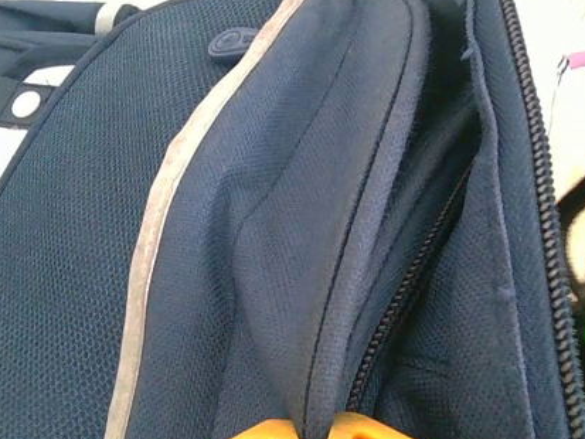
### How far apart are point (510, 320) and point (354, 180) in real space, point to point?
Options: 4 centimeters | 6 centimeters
4 centimeters

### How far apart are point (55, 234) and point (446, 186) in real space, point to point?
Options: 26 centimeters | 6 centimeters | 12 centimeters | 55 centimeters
12 centimeters

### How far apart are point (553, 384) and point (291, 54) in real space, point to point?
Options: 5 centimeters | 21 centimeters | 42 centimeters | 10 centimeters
10 centimeters

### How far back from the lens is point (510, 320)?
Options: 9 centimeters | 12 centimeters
9 centimeters

